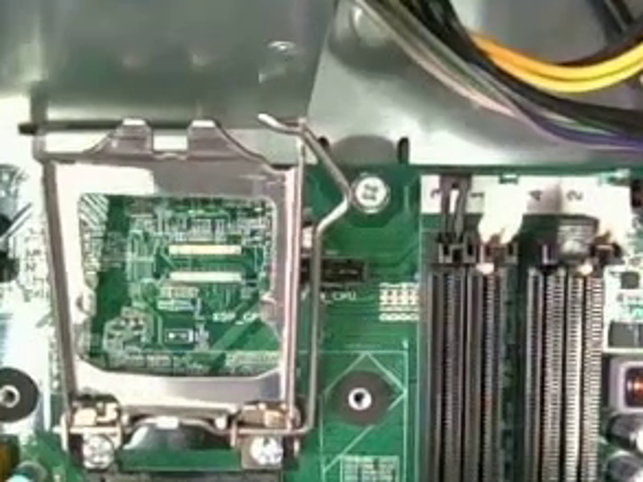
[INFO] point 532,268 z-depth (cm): 18.2
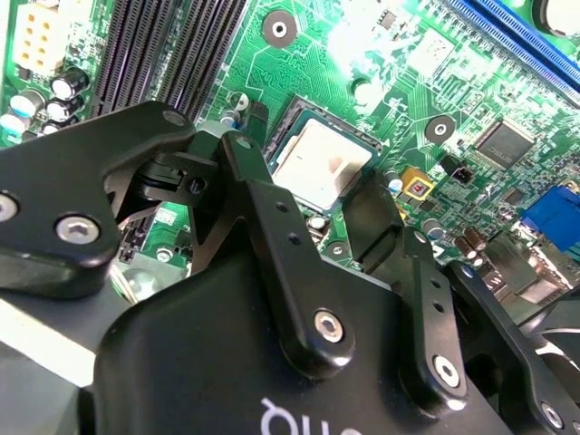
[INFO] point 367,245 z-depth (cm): 13.9
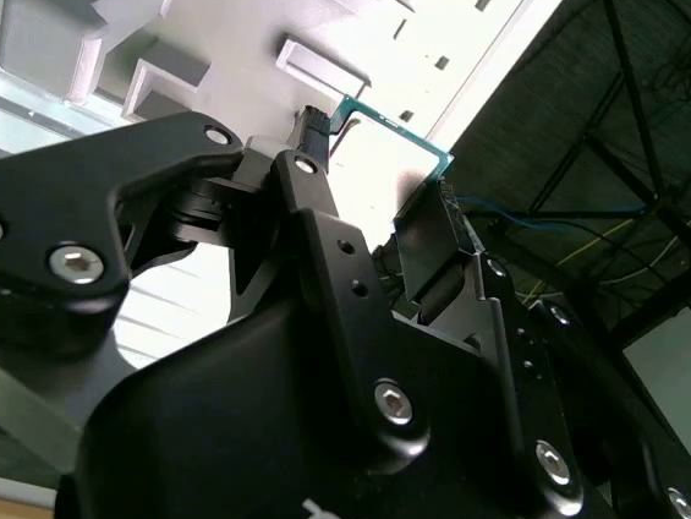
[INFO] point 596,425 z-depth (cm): 10.7
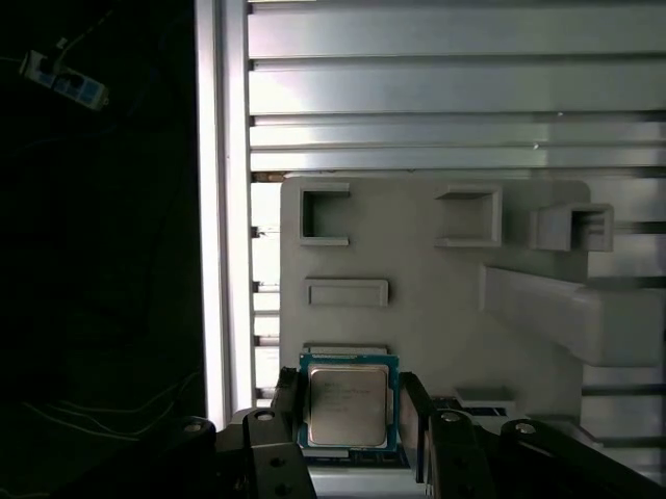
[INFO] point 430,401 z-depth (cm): 13.2
